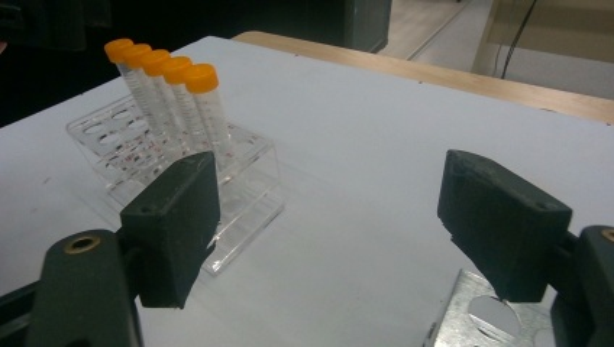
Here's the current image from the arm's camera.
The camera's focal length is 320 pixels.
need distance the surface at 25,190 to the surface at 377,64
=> 479 mm
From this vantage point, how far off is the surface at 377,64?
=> 510 mm
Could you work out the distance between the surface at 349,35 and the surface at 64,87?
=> 1272 mm
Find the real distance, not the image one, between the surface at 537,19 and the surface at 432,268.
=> 1442 mm
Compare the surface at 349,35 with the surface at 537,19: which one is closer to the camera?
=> the surface at 537,19
